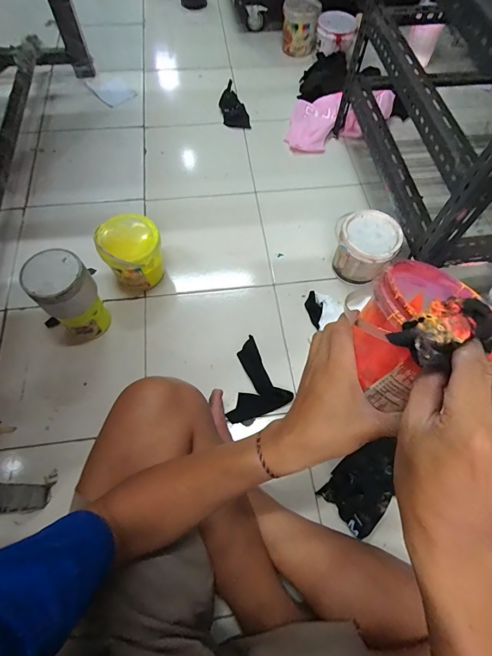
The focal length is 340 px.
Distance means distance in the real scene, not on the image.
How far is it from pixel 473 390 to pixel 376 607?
15.40 inches

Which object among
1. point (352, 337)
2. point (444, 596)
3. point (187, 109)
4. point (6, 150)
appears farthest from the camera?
point (187, 109)

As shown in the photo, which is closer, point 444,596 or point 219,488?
point 444,596

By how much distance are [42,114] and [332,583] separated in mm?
1424

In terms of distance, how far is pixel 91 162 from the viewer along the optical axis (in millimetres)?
1033

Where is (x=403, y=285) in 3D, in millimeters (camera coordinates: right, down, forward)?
(157, -42, 337)

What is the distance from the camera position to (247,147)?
1.024 m

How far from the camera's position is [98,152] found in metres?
1.053

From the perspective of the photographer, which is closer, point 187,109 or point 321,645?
point 321,645

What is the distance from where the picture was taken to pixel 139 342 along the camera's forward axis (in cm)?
73.2

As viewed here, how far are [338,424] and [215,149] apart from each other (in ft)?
3.134

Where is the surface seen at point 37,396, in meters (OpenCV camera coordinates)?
(-0.424, 0.140, 0.688)

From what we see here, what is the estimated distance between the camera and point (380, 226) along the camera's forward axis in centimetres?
73.7

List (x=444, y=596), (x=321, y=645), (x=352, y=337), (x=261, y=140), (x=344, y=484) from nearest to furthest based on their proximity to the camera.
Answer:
(x=444, y=596), (x=352, y=337), (x=321, y=645), (x=344, y=484), (x=261, y=140)

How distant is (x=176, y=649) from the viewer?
0.385 meters

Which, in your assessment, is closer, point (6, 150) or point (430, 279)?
point (430, 279)

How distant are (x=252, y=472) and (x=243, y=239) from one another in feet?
2.169

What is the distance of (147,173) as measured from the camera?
954mm

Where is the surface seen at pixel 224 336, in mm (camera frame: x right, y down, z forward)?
(-47, 18, 736)

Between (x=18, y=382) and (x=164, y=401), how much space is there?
43.4 cm

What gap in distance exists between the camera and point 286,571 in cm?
48.7

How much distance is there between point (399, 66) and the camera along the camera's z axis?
68.6cm

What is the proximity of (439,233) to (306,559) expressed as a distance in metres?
0.571
